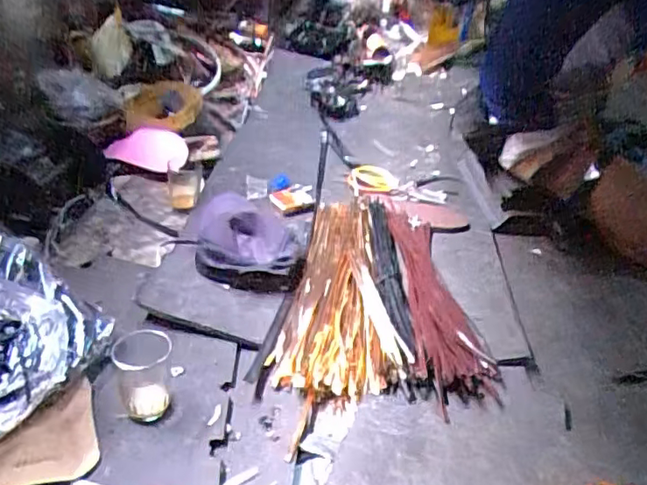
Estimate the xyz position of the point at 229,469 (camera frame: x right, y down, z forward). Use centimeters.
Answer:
(-10.7, 26.0, 65.6)

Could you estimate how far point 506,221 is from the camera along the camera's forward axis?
3.757 feet

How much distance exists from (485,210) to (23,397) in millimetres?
882

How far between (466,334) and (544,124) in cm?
47.2

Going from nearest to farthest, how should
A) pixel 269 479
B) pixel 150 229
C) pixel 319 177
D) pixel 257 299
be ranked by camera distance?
pixel 269 479, pixel 257 299, pixel 150 229, pixel 319 177

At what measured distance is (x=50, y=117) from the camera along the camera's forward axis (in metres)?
1.26

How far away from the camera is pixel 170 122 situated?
1.38m

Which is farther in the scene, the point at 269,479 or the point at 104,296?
the point at 104,296

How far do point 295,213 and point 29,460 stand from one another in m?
0.66

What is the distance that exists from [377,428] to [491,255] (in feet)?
1.57

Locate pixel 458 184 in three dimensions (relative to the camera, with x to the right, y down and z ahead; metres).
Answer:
(0.312, -0.134, 1.295)

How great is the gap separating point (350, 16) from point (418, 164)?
1236mm

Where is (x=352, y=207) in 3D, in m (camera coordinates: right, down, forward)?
(0.059, -0.070, 1.153)

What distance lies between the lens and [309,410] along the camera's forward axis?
29.24 inches

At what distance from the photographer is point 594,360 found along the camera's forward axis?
2.693 ft

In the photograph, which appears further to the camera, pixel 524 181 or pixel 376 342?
pixel 524 181

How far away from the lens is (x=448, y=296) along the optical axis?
0.96 metres

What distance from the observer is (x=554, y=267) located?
105.5 centimetres

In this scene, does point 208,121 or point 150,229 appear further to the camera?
point 208,121

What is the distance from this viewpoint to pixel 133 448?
671 millimetres

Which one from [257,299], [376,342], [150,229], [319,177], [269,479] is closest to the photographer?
[269,479]

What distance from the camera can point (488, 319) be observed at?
35.12 inches

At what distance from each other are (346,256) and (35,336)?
0.51 meters
